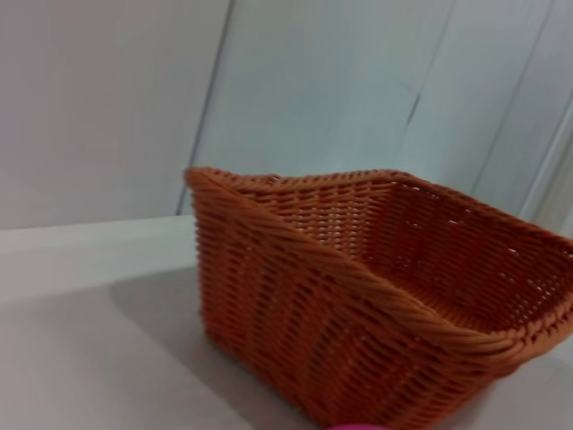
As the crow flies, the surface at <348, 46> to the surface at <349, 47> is 0.003 meters.
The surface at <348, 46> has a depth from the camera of 0.620 meters.
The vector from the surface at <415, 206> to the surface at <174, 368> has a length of 0.292 meters.
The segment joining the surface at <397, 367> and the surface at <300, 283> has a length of 0.065 meters.
